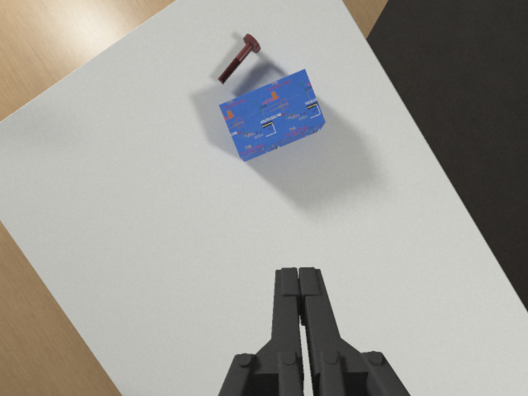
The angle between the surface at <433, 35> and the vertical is 0°.
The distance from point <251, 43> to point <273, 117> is 10.2 centimetres.
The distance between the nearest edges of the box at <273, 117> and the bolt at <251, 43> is 3.4 centimetres.
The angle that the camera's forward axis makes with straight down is 3°.
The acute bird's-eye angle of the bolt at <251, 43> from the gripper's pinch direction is 47°.
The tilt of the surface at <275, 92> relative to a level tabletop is 0°.
